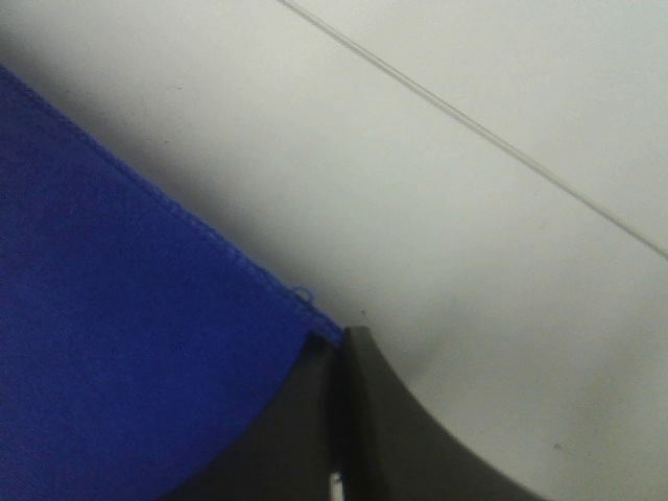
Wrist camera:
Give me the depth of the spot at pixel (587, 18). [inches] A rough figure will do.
9 inches.

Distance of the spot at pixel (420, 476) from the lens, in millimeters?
65 millimeters.

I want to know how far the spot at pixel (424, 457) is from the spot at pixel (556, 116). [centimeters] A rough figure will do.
18 centimeters.

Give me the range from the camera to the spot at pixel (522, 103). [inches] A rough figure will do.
8 inches.

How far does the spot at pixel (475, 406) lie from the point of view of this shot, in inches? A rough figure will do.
8 inches.

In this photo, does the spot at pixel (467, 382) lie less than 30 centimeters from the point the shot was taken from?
Yes.

